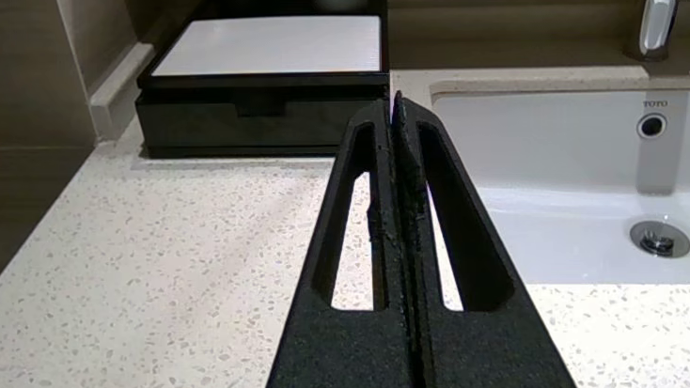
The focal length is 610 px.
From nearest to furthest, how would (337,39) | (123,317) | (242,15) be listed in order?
(123,317) < (337,39) < (242,15)

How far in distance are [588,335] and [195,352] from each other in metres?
0.23

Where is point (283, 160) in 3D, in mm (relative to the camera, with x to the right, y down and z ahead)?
(-54, -30, 527)

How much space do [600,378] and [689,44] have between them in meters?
0.50

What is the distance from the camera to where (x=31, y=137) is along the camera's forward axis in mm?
564

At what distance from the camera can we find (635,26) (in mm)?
649

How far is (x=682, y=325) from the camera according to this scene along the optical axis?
1.193ft

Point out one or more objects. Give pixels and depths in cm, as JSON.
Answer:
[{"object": "black box", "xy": [264, 80], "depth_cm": 49.9}, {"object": "white sink basin", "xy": [680, 183], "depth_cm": 68.5}, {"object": "cream speckled counter", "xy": [133, 295], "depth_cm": 40.6}]

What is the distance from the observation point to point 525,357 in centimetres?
7.7

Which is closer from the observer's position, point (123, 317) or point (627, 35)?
point (123, 317)

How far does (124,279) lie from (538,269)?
0.39 m

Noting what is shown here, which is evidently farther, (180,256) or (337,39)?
(337,39)

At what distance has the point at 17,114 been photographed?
549 mm

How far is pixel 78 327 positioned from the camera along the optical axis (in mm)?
386

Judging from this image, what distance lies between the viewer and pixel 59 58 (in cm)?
51.3

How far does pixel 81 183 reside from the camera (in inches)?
20.11

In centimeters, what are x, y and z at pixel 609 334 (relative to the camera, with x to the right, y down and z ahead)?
(15.4, 8.2, 36.2)

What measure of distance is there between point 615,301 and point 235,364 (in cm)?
23.4
